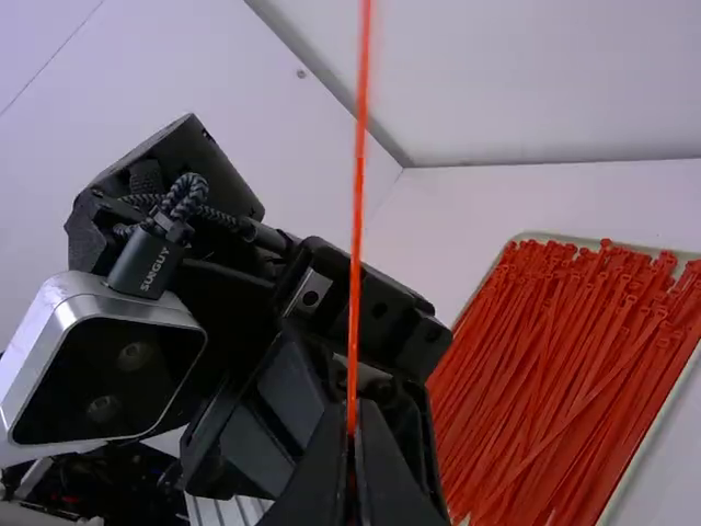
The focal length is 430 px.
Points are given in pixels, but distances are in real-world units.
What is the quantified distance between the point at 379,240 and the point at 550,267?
0.404 m

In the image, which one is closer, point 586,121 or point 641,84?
point 641,84

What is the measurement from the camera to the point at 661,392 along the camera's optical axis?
14.25 inches

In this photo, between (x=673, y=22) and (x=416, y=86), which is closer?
(x=673, y=22)

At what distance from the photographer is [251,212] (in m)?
0.209

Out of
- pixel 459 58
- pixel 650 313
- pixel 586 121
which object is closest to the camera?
pixel 650 313

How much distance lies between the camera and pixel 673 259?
0.421 meters

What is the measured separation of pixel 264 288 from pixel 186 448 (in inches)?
2.59

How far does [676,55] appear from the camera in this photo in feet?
1.404

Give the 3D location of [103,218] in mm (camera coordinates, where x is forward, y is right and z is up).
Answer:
(128, -75, 15)

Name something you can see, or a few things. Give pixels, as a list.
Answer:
- strap [359, 164]

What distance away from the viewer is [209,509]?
676 mm

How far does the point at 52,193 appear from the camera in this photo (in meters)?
0.686

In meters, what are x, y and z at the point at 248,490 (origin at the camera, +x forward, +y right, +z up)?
(0.154, -0.038, -0.080)

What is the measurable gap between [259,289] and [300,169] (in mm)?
744

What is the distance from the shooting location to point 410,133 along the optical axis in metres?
0.871

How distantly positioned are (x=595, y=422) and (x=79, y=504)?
1792mm

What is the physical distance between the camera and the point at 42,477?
4.897 feet
